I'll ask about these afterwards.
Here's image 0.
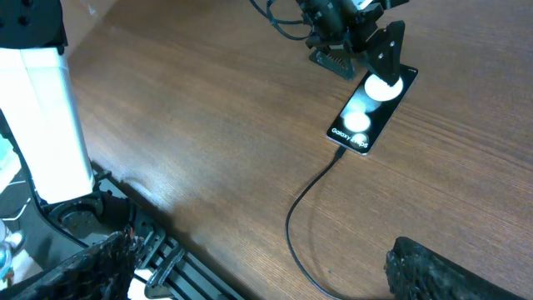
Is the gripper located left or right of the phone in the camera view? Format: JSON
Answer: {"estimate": "left"}
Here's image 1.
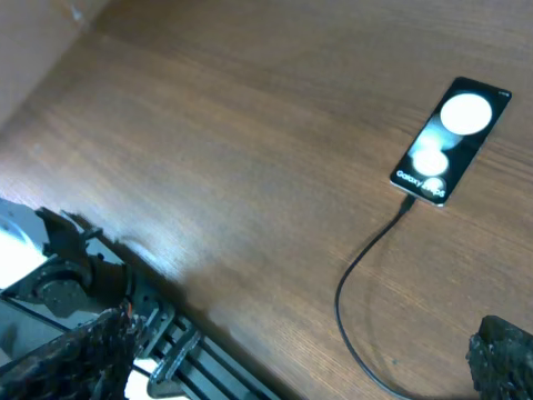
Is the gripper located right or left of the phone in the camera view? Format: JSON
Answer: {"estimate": "left"}
